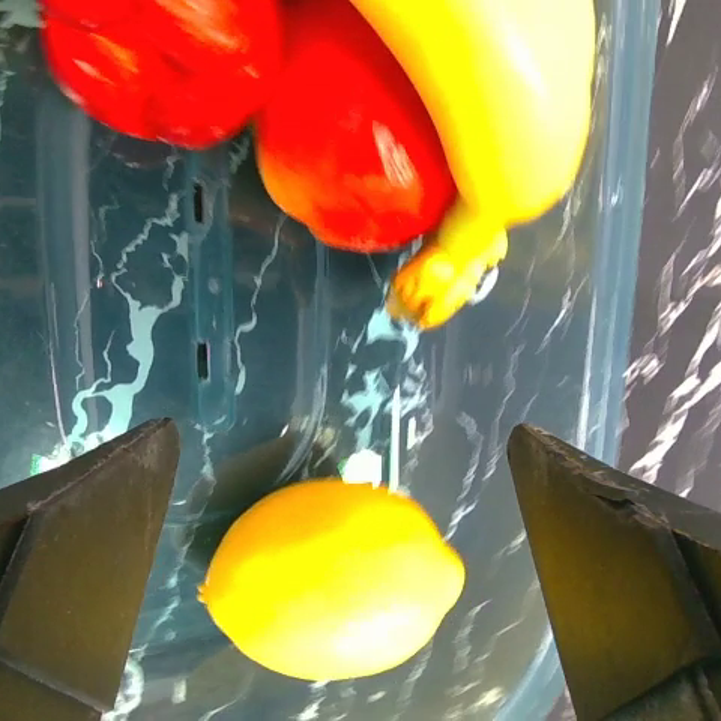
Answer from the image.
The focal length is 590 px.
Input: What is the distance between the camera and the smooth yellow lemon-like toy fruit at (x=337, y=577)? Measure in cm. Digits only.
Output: 17.8
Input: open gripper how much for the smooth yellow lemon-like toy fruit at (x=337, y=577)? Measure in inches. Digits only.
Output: 2.9
